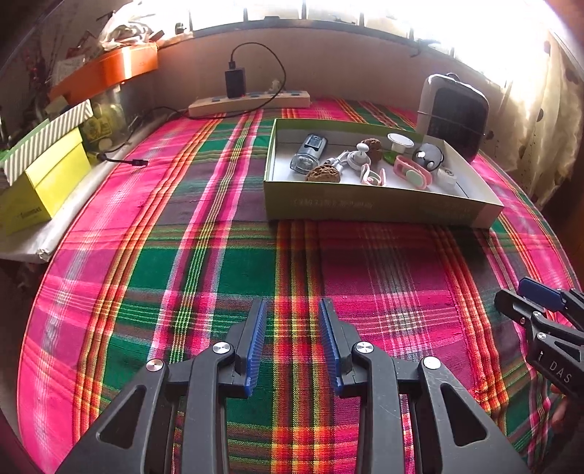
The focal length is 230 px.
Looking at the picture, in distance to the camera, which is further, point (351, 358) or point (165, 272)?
point (165, 272)

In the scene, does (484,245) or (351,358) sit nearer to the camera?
(351,358)

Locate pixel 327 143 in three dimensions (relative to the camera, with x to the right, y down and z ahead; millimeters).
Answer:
(45, -132, 260)

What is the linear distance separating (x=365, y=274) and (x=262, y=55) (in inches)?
21.06

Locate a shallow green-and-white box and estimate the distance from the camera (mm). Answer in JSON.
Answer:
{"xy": [380, 209], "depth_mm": 163}

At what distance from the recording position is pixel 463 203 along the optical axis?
0.153m

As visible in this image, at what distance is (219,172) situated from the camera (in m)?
0.224

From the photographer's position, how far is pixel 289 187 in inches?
5.92

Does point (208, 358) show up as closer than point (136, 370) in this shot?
Yes

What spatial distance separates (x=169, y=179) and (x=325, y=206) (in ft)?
0.587

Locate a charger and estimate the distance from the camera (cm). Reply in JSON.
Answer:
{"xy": [235, 82], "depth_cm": 35.8}

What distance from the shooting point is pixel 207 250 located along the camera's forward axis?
15.5cm

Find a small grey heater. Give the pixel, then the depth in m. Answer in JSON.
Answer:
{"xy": [453, 111], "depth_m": 0.217}

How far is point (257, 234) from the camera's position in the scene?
0.165m

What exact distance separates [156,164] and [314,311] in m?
0.269

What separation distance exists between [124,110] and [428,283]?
59.0 centimetres

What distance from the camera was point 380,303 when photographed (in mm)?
129

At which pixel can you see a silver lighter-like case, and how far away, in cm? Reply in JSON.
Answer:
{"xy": [308, 155], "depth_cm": 19.9}

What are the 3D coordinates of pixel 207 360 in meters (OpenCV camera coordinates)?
(-0.030, 0.040, 0.069)

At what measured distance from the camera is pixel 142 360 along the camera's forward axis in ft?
0.329

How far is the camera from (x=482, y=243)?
6.45 inches
